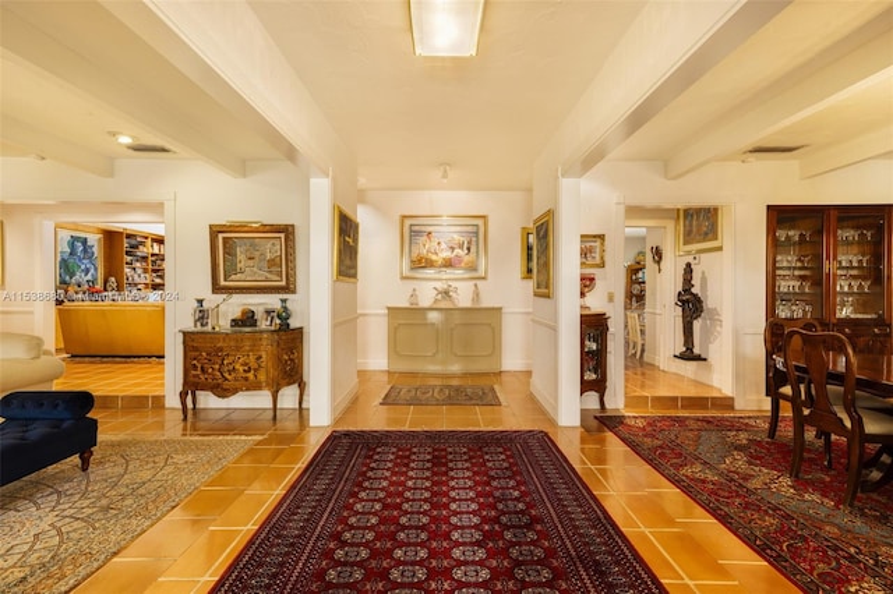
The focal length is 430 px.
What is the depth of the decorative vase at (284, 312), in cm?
429.3
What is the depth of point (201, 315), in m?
4.320
